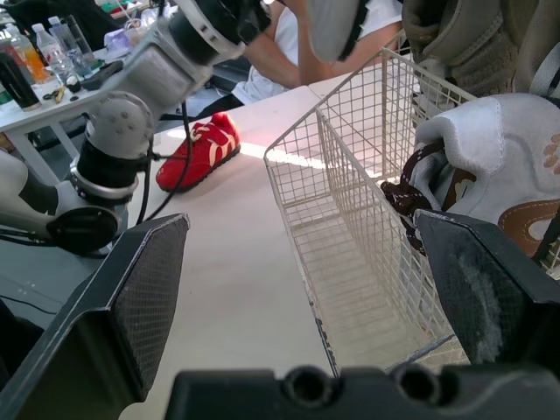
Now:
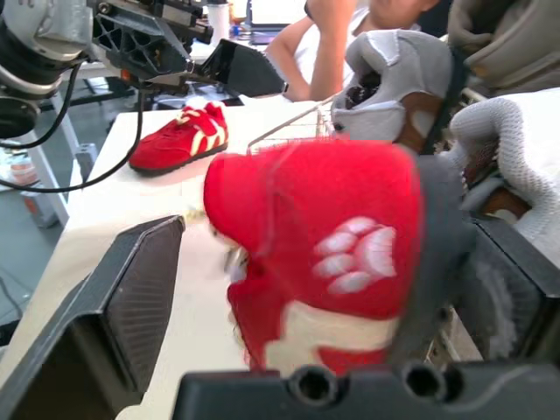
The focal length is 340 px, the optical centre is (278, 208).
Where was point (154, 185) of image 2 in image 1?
[184, 200]
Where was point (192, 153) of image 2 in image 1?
[211, 164]
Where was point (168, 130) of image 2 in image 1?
[185, 149]
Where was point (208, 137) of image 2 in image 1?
[222, 146]
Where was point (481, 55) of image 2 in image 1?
[433, 46]
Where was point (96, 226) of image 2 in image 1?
hidden
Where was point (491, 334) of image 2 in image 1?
on the gripper
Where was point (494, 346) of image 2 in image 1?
on the gripper
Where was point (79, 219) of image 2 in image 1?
hidden
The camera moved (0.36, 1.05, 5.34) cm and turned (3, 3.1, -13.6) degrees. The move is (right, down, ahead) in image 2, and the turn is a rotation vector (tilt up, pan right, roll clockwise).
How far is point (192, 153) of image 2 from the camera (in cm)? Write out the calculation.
Same point in image 1: (211, 164)
Lens distortion: small
Without the rotation = (211, 164) rotated by (-3, -3.1, 13.6) degrees = (203, 165)
Shift in y = 165 - 153 = 12 px
Pixels from centre = 165 - 208 = -43 px
Depth = (focal length × move down - pixels from centre × move ahead) / shift = (340 × 1.05 - (-43) × 5.34) / 12 = (357 - (-229.62)) / 12 = 586.62 / 12 = 48.9 cm
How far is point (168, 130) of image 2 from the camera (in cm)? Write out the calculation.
Same point in image 1: (185, 149)
Lens distortion: small
Without the rotation = (185, 149) rotated by (-3, -3.1, 13.6) degrees = (181, 144)
Shift in y = 144 - 130 = 14 px
Pixels from centre = 144 - 208 = -64 px
Depth = (focal length × move down - pixels from centre × move ahead) / shift = (340 × 1.05 - (-64) × 5.34) / 14 = (357 - (-341.76)) / 14 = 698.76 / 14 = 49.9 cm
